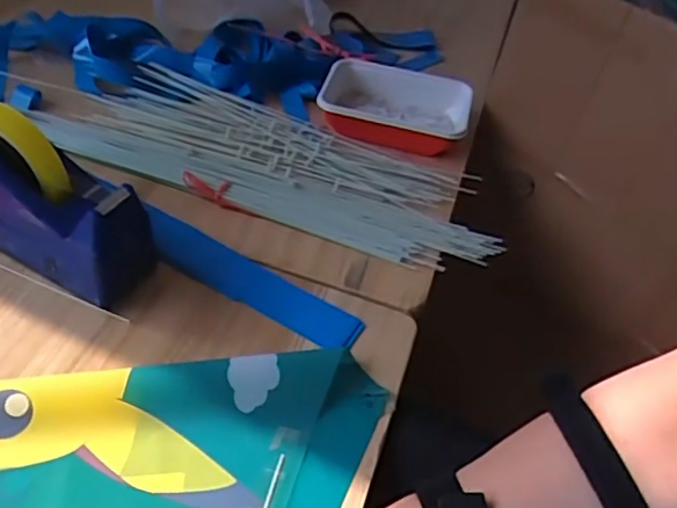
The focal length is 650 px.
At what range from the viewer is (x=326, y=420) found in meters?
0.493

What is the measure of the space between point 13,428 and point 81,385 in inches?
2.09

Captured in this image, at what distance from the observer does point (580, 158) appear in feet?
2.323

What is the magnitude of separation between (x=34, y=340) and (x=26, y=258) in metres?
0.079

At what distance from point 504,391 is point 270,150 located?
0.407m

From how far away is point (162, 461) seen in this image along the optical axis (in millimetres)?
450

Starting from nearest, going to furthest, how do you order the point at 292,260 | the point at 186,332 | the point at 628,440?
the point at 628,440 → the point at 186,332 → the point at 292,260

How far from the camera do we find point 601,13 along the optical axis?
0.651 metres

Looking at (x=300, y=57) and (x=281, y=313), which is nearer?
(x=281, y=313)

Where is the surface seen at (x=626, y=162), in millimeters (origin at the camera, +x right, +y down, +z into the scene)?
(294, -93, 684)

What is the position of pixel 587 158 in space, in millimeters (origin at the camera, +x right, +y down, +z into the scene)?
(261, -101, 702)

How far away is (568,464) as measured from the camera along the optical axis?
1.008ft

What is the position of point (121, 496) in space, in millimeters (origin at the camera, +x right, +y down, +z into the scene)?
(-146, 164, 429)

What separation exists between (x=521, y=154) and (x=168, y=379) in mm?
496

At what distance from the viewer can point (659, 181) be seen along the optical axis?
0.683 metres

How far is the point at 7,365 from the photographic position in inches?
19.03

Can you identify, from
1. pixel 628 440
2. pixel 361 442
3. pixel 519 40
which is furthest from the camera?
pixel 519 40

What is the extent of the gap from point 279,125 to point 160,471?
0.409 meters

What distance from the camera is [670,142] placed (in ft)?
2.137

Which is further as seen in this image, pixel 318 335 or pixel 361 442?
pixel 318 335

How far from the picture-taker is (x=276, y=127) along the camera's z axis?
71.7cm

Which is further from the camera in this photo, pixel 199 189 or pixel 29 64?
pixel 29 64

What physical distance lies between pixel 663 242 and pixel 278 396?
46.5cm
